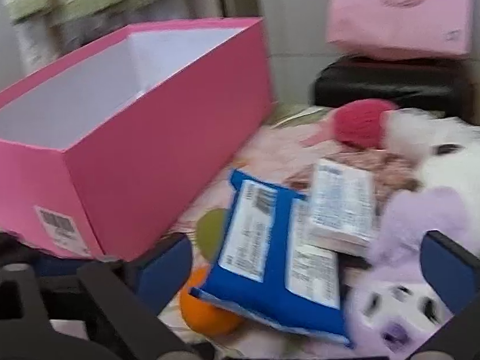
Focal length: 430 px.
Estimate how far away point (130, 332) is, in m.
0.063
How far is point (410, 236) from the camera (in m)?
0.219
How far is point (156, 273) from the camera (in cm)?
10.8
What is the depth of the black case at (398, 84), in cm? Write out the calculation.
Physical span ~ 36.1 cm
Endpoints: (317, 76), (475, 92)
Apparent span = sqrt((475 - 317)**2 + (92 - 76)**2) = 159 px
Depth = focal length * physical span / apparent span = 430 * 36.1 / 159 = 97.6 cm
